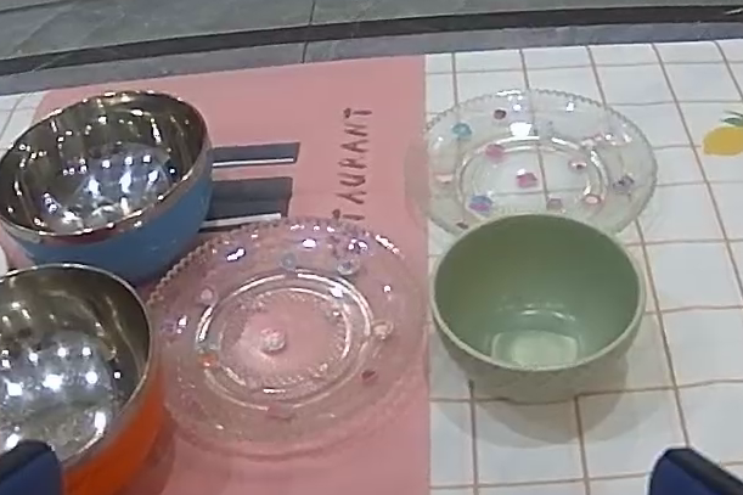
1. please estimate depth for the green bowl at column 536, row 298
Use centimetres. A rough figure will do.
45 centimetres
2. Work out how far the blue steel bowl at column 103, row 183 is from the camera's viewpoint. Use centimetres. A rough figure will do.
52 centimetres
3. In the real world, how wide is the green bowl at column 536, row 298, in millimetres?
98 millimetres
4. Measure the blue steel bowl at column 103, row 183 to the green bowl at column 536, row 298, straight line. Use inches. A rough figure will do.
10 inches
